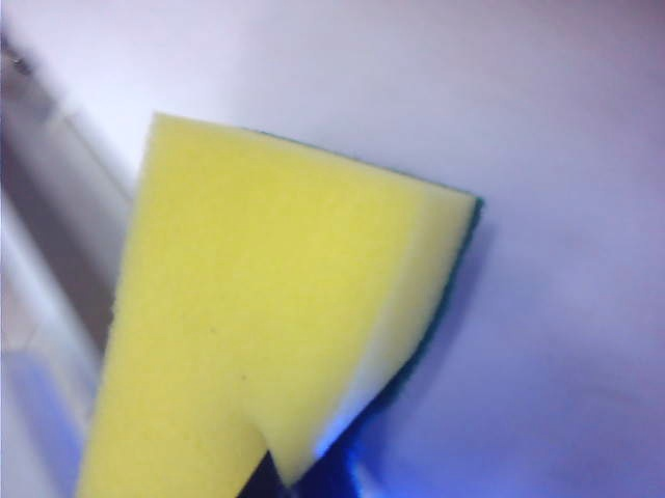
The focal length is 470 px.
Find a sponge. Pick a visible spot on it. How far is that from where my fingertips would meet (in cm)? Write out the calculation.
Where the fingertips would meet: at (294, 431), depth ≈ 9.6 cm
Sponge: at (259, 311), depth ≈ 9.3 cm
Ahead = object depth − fingertip depth = 9.3 − 9.6 = -0.3 cm
Right of the fingertips ≈ -0.7 cm
Down from the fingertips ≈ -2.5 cm
Distance = √(ahead² + right² + down²) = √((-0.3)² + (-0.7)² + (-2.5)²) = 2.6 cm
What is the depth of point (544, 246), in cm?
10.5
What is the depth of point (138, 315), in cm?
10.3
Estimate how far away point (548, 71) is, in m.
0.104
